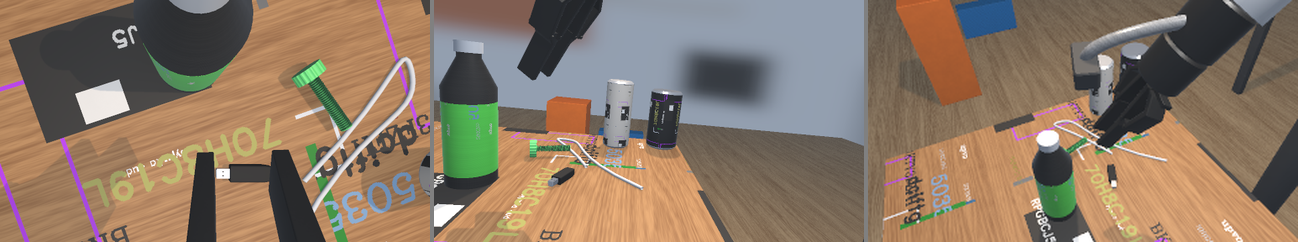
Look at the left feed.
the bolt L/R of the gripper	right
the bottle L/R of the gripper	left
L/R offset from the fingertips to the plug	right by 0.016 m
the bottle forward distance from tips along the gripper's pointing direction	0.032 m
